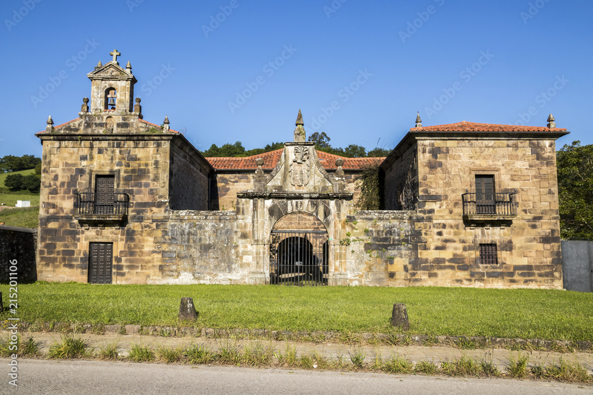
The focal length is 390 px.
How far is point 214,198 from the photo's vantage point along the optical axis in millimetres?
24234

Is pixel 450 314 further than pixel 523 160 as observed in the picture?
No

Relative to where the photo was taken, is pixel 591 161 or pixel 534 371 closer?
pixel 534 371

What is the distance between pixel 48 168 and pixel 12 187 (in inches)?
1827

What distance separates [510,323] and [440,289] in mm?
7171

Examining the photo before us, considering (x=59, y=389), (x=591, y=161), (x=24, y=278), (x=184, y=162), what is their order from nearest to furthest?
1. (x=59, y=389)
2. (x=24, y=278)
3. (x=184, y=162)
4. (x=591, y=161)

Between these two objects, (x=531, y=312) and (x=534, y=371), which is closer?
(x=534, y=371)

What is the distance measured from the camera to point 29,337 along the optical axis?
6.98 metres

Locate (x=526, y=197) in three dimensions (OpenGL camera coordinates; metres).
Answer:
(9.86, 0.00, -16.88)

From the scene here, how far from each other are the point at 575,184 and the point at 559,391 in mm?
27430

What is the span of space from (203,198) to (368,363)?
1824cm

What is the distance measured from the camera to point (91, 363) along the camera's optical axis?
6031 mm

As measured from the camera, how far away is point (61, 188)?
17.1 m

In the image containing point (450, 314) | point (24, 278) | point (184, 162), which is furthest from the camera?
point (184, 162)

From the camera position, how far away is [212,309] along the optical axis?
30.5 feet

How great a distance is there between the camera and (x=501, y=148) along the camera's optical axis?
675 inches

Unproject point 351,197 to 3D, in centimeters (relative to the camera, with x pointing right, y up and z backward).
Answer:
(229, 0, -1644)

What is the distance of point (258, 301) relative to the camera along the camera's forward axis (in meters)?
10.9

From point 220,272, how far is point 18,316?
843cm

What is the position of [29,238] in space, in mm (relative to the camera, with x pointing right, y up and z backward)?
(-11353, -1768, -16797)

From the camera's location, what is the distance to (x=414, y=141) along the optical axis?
17.3 meters

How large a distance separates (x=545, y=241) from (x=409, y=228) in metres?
5.79

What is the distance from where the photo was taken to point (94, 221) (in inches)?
656
